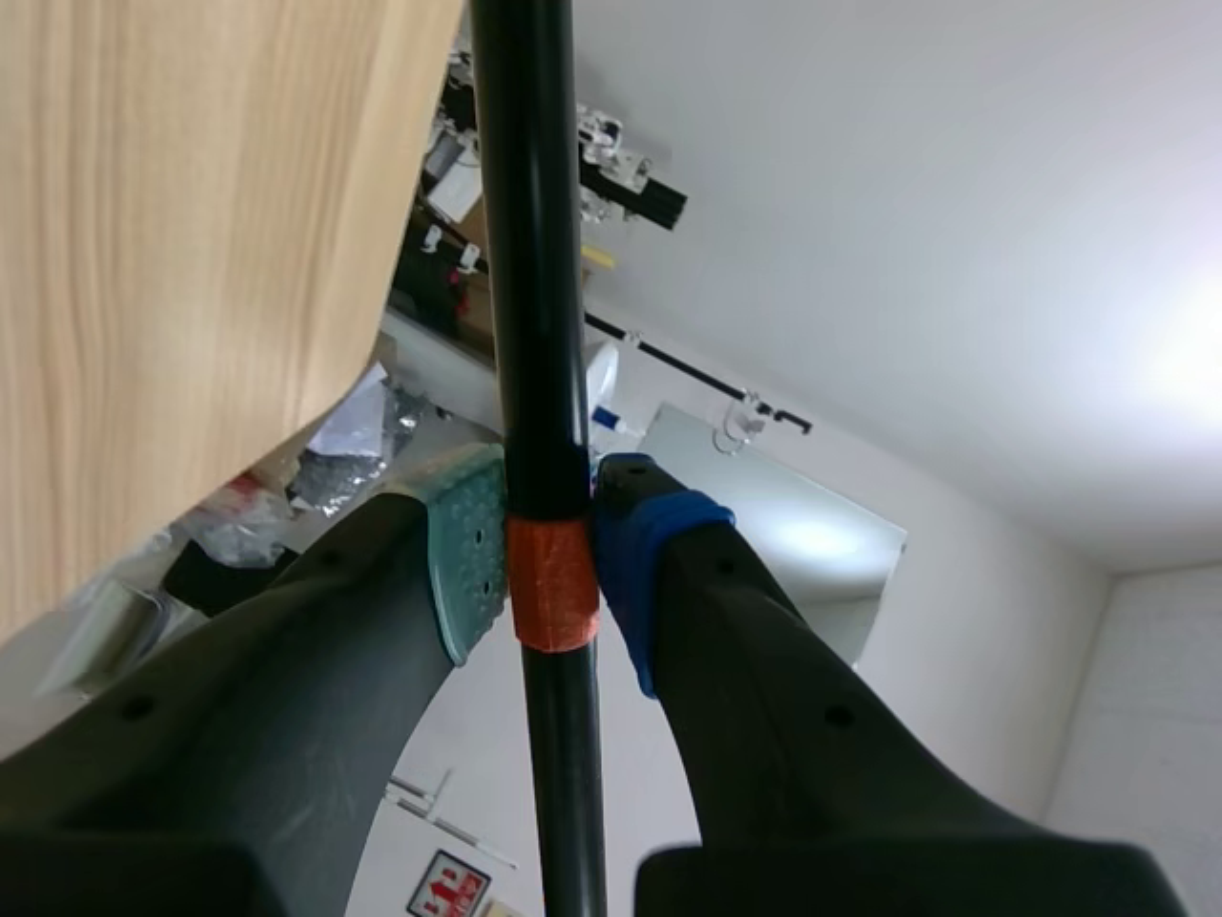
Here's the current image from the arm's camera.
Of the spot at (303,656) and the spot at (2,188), the spot at (303,656) is higher.
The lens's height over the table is 7.5 in.
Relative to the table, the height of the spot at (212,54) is 0.0 in.
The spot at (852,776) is 8.5 in above the table.
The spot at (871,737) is 8.5 in above the table.
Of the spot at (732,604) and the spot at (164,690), the spot at (732,604) is higher.
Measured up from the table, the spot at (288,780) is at 6.9 in.
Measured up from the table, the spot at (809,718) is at 8.3 in.
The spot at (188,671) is 6.4 in above the table.
